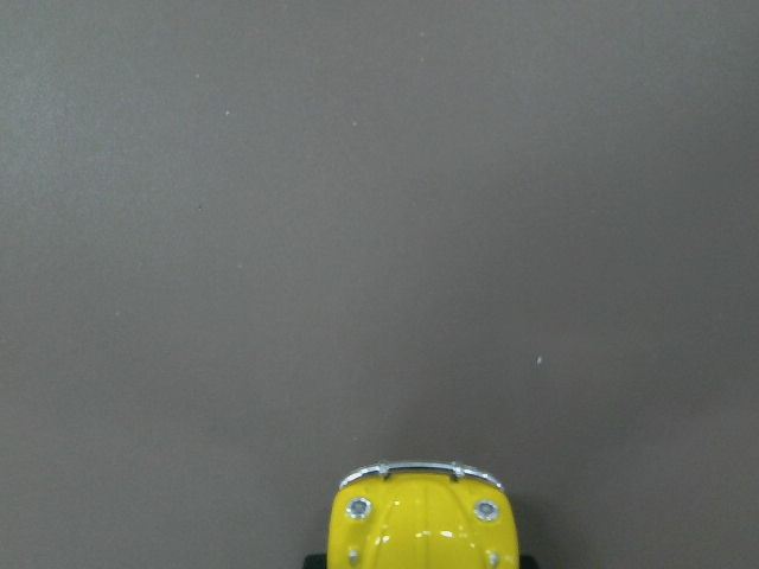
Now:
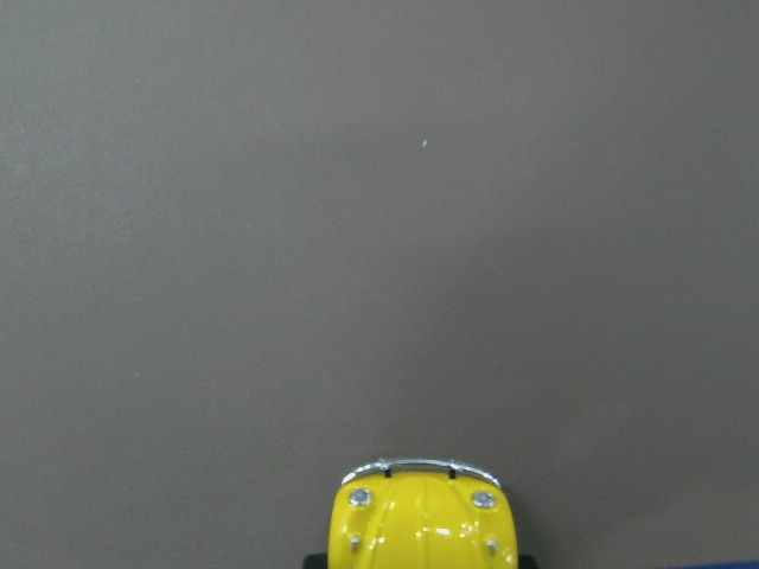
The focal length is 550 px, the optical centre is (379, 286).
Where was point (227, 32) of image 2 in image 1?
[327, 227]
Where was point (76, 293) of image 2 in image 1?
[169, 507]
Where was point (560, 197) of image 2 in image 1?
[668, 433]
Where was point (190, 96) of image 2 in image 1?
[287, 297]
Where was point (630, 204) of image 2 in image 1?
[738, 444]
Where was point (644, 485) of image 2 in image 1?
out of view
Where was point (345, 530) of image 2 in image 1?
moved
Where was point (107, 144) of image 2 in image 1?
[200, 345]
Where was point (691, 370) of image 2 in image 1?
out of view
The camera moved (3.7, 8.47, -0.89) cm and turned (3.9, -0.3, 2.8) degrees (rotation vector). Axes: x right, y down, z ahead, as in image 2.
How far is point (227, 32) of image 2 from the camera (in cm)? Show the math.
Match in image 1: (327, 227)
Lens distortion: small
With the camera's turn undone = (327, 227) rotated by (-3.9, 0.3, -2.8) degrees = (328, 267)
Shift in y = 267 - 32 = 235 px
Pixels from centre = 267 - 286 = -19 px
Depth = (focal length * move down - pixels from centre * move ahead) / shift = (550 * 8.47 - (-19) * (-0.89)) / 235 = (4658.5 - 16.91) / 235 = 4641.59 / 235 = 19.8 cm
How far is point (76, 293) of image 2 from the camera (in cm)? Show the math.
Match in image 1: (169, 507)
Lens distortion: small
With the camera's turn undone = (169, 507) rotated by (-3.9, 0.3, -2.8) degrees = (178, 562)
Shift in y = 562 - 293 = 269 px
Pixels from centre = 562 - 286 = 276 px
Depth = (focal length * move down - pixels from centre * move ahead) / shift = (550 * 8.47 - 276 * (-0.89)) / 269 = (4658.5 - (-245.64)) / 269 = 4904.14 / 269 = 18.2 cm
